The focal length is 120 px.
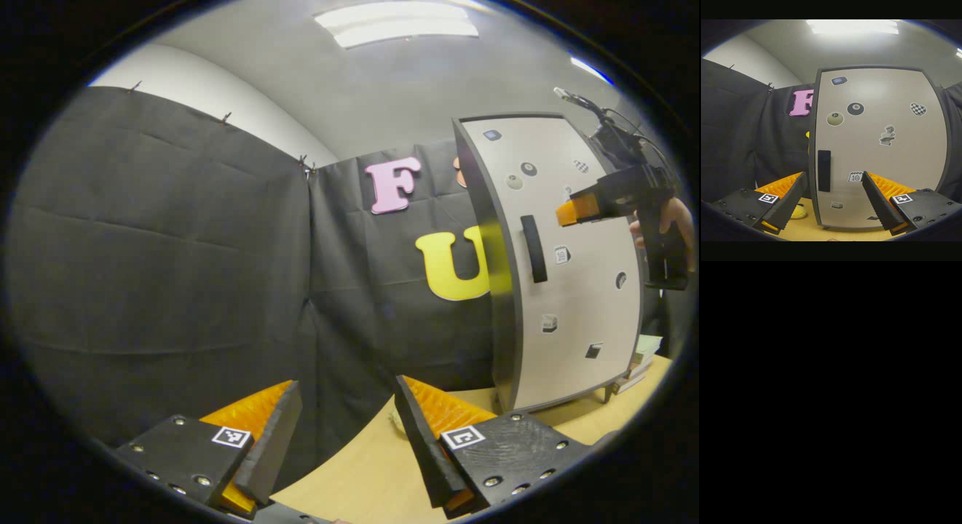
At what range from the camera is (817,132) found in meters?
0.306

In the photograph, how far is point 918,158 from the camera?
22.0cm

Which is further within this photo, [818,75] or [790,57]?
[790,57]

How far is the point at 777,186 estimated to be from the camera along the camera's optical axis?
0.103 m

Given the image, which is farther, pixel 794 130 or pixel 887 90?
pixel 794 130

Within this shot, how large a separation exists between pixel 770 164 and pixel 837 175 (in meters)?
0.700

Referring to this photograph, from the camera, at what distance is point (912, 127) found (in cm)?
24.0

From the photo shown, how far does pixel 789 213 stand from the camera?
0.077m

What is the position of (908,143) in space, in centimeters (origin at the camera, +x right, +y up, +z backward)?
(17.9, -3.1, -23.6)

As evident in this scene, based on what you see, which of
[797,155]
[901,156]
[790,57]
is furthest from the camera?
[790,57]

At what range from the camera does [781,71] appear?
6.573ft

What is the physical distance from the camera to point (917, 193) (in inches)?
2.66

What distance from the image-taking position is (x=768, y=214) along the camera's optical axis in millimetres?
52

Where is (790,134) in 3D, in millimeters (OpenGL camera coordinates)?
(-260, -28, -732)

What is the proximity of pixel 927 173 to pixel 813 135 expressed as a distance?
31.9 cm

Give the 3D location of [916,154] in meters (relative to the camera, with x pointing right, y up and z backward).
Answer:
(0.201, -0.057, -0.224)

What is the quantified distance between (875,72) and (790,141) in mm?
631

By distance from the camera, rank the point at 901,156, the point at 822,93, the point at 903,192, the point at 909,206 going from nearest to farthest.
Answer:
the point at 909,206
the point at 903,192
the point at 901,156
the point at 822,93

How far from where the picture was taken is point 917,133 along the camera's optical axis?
0.232 meters

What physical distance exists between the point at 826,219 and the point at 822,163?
0.201 meters

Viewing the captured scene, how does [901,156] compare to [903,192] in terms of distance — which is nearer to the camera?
[903,192]

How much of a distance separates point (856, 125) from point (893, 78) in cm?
20.2

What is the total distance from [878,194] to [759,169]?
984mm
